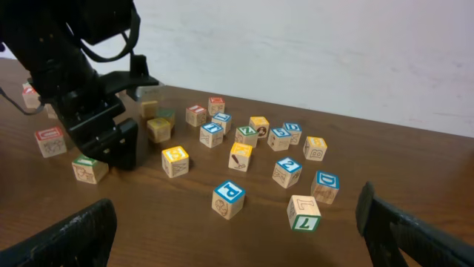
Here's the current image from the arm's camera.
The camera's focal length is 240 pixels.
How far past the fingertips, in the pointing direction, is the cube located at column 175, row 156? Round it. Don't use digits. Twenty-two centimetres.
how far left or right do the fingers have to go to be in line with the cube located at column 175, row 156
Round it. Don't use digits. Left: nine centimetres.
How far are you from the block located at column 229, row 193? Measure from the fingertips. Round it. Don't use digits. Twenty centimetres.
